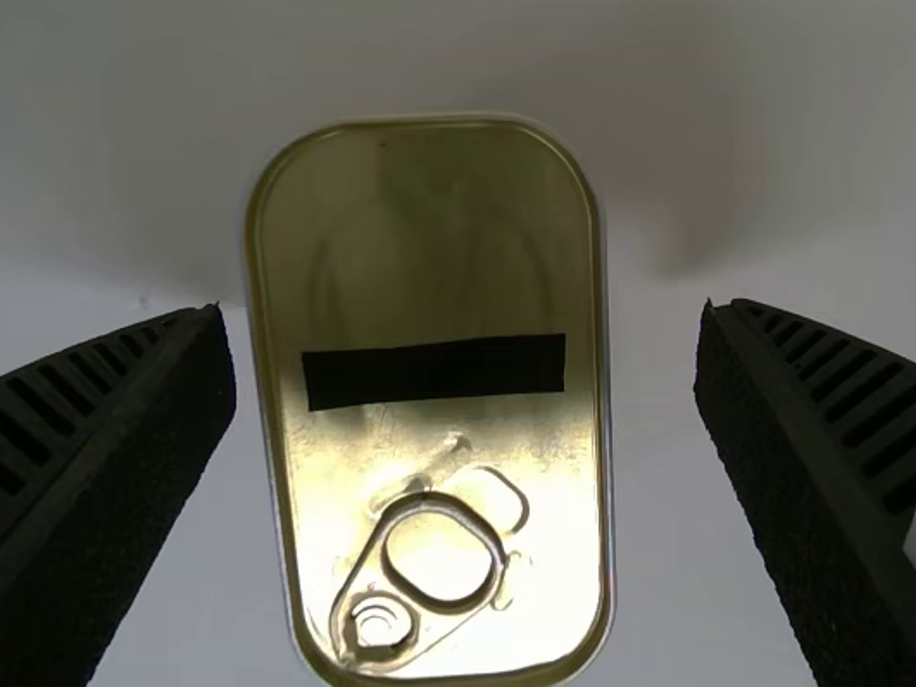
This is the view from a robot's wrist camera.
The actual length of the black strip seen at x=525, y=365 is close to 4.3cm.
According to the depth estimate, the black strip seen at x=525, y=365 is 11.3cm from the camera.
